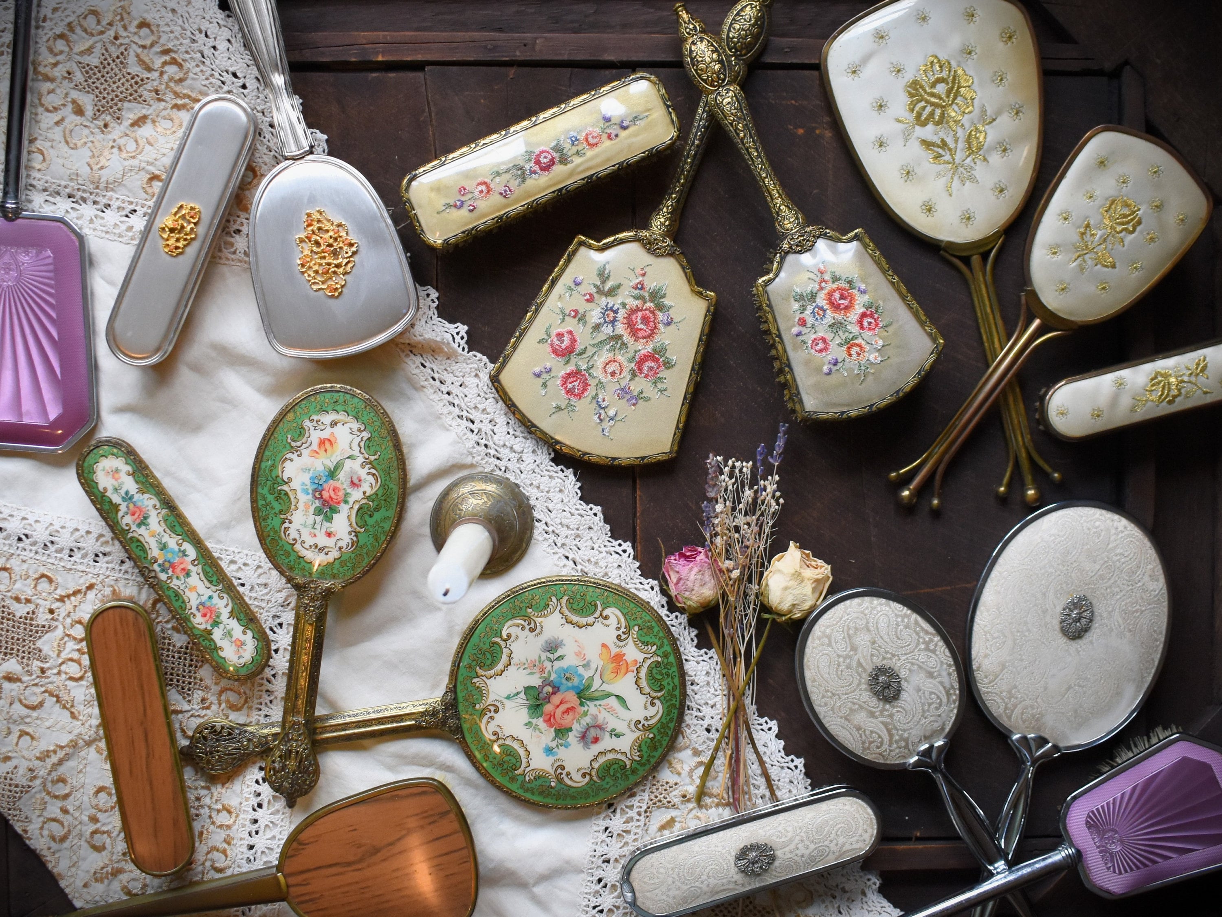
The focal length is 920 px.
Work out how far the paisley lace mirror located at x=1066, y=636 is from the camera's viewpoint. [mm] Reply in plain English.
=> Measured from the camera, the paisley lace mirror located at x=1066, y=636 is 503 millimetres away.
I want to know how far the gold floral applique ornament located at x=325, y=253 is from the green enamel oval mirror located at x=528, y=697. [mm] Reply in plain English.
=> The real-world distance between the gold floral applique ornament located at x=325, y=253 and the green enamel oval mirror located at x=528, y=697 is approximately 265 millimetres.
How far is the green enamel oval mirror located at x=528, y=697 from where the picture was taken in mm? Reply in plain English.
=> Relative to the camera, the green enamel oval mirror located at x=528, y=697 sits at a depth of 507 millimetres.
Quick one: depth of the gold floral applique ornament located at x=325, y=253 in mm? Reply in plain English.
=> The camera sees the gold floral applique ornament located at x=325, y=253 at a depth of 492 millimetres.
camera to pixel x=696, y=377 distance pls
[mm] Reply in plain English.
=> Seen from the camera, pixel x=696, y=377 lies at a depth of 511 millimetres.
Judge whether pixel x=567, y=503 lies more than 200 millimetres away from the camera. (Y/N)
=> Y
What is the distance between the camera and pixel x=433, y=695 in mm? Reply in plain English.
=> The estimated depth of pixel x=433, y=695 from the camera is 521 millimetres.
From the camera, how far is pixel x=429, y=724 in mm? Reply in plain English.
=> The estimated depth of pixel x=429, y=724 from the camera is 505 millimetres.
